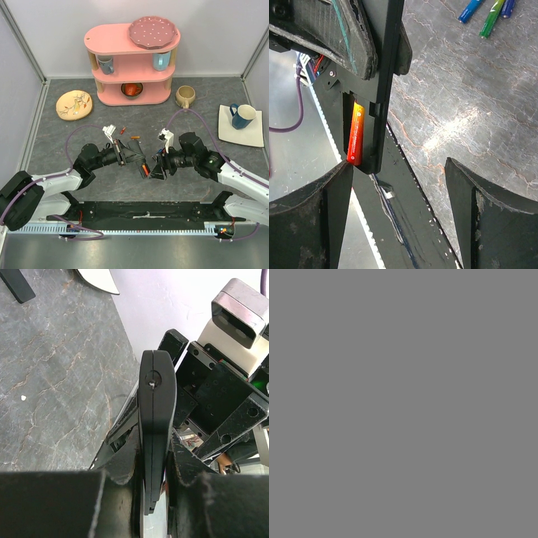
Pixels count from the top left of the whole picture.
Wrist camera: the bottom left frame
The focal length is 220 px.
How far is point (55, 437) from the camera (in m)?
0.30
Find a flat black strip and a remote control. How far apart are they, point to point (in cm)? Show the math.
Flat black strip: at (15, 283), depth ≈ 29.2 cm
Remote control: at (156, 409), depth ≈ 7.7 cm
Gap across the image ≈ 25.3 cm
Depth gap = 29.2 − 7.7 = 21.5 cm
Straight-line distance = √(gap across the image² + depth gap²) = √(25.3² + 21.5²) = 33.2 cm
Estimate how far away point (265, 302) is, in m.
0.15
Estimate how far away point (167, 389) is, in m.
0.08
